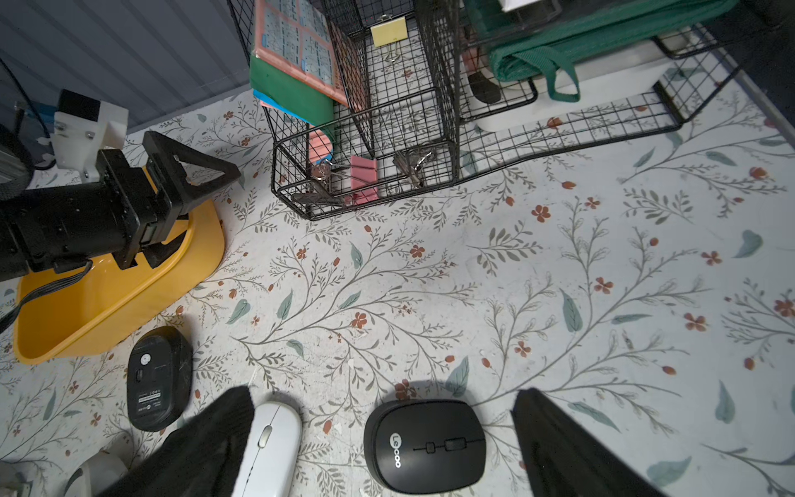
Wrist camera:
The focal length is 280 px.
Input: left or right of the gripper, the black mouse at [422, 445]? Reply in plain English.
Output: Looks like right.
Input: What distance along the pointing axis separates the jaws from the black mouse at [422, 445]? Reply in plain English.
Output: I'd say 6.7 centimeters.
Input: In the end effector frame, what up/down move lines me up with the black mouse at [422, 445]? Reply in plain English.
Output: About 14.1 centimeters down.
